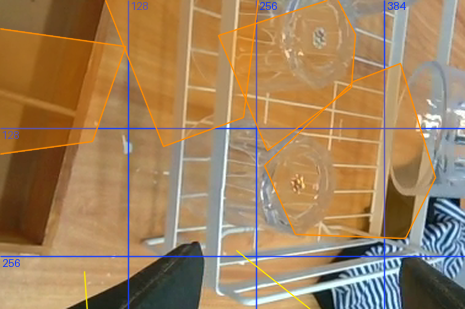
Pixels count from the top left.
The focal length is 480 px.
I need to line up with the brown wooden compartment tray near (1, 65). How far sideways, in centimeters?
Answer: left by 18.7
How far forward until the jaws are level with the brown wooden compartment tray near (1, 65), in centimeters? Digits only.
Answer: 16.5
